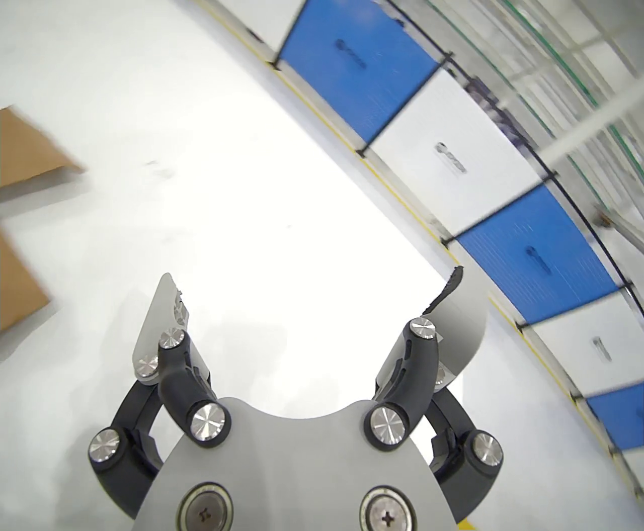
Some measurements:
Query: Point [336, 336] — depth?
Result: 0.24 m.
Query: Which object has the greater depth, point [181, 107] or point [559, 143]?
Result: Point [559, 143].
Query: From where the camera sits, does point [555, 357] lie nearer than point [486, 512]? True or false?
Result: False.
Query: Estimate how far from the lens point [534, 330] is.
Result: 2.75 m.
Query: Is point [454, 210] in excess of 4 m from the lens? True or false?
Result: False.
